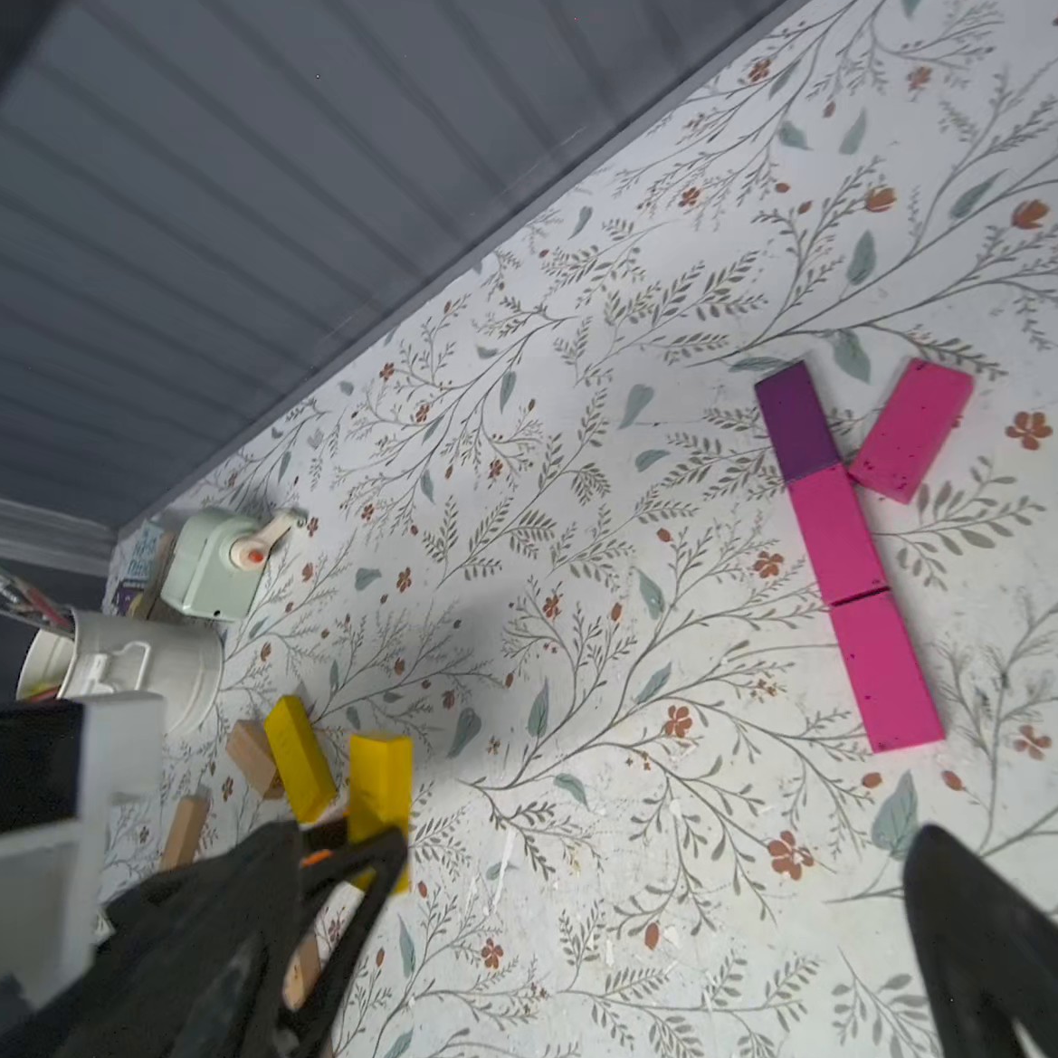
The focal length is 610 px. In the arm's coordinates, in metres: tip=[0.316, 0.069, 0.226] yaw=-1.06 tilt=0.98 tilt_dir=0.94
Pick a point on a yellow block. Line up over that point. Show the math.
Yellow block: pixel (382, 755)
Going straight down, the gripper lands at: (867, 817)
Error right in the image ≈ -0.159 m
Error up in the image ≈ 0.021 m
Image right, in the arm's axes = (cos(yaw), sin(yaw)) = (cos(-1.06), sin(-1.06)) = (0.489, -0.872)
Image up, in the arm's axes = (-sin(yaw), cos(yaw)) = (0.872, 0.489)
Move = error right × image right + error up × image up = -0.159 × (0.489, -0.872) + 0.021 × (0.872, 0.489) = (-0.059, 0.149) m
Target = tip + move = (0.316, 0.069) + (-0.059, 0.149) = (0.257, 0.218) m
Distance to move = √((-0.059)² + 0.149²) = 0.160 m
Lined up to begin with (within 0.02 m)? 0.160 ≥ 0.02, so no
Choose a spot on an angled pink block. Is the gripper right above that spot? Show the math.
Angled pink block: pixel (823, 494)
Going straight down, the gripper lands at: (867, 817)
Error right in the image ≈ 0.003 m
Error up in the image ≈ 0.136 m
Image right, in the arm's axes = (cos(yaw), sin(yaw)) = (cos(-1.06), sin(-1.06)) = (0.489, -0.872)
Image up, in the arm's axes = (-sin(yaw), cos(yaw)) = (0.872, 0.489)
Move = error right × image right + error up × image up = 0.003 × (0.489, -0.872) + 0.136 × (0.872, 0.489) = (0.120, 0.064) m
Target = tip + move = (0.316, 0.069) + (0.120, 0.064) = (0.436, 0.133) m
Distance to move = √(0.120² + 0.064²) = 0.136 m
Lined up (within 0.02 m)? 0.136 ≥ 0.02, so no
